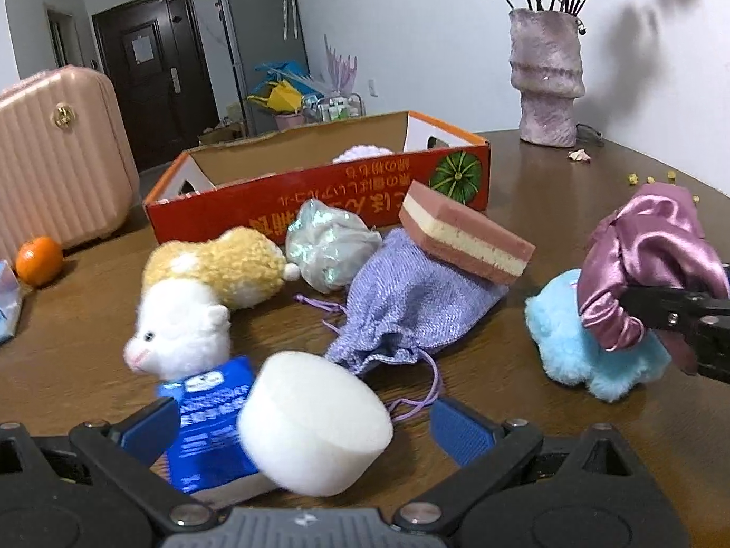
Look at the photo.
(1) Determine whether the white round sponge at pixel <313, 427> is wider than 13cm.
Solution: No
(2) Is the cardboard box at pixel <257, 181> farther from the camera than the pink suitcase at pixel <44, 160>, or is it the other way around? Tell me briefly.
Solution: The pink suitcase.
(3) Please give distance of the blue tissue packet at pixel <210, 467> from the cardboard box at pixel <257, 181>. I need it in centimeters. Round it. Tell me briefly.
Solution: approx 24cm
